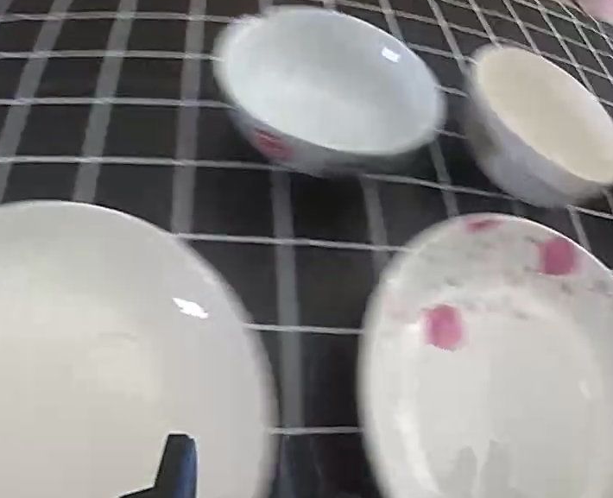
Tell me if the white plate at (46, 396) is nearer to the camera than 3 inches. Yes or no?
no

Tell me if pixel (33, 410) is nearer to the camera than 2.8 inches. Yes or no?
no

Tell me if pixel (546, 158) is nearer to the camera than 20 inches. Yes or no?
yes

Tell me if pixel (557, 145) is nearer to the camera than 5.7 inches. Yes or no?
no

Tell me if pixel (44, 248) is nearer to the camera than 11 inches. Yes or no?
yes

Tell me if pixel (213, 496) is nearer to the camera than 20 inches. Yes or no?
yes

